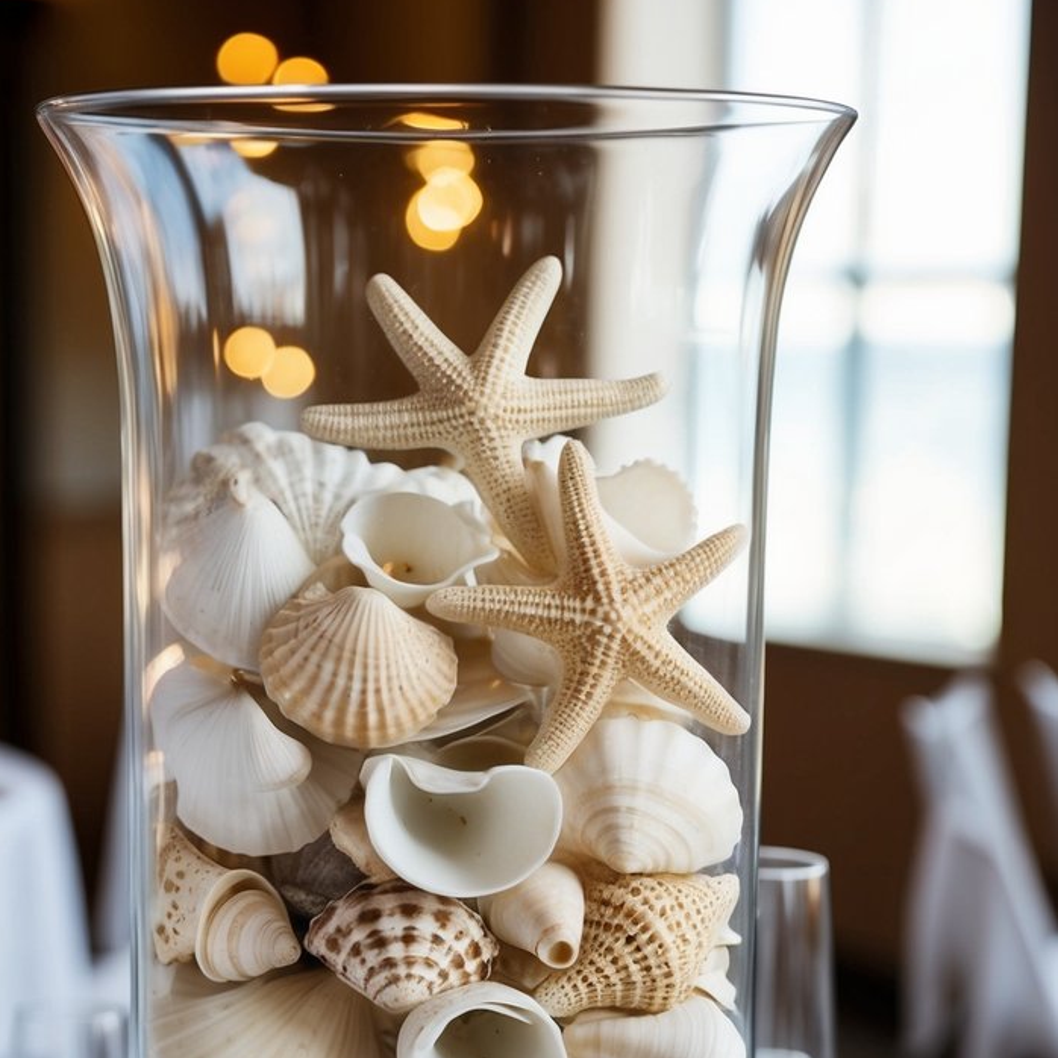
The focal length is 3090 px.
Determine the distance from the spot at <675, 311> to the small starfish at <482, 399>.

approximately 6.9 cm

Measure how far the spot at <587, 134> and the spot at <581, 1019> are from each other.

approximately 26.4 cm

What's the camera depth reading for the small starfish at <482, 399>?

approximately 92.6 cm

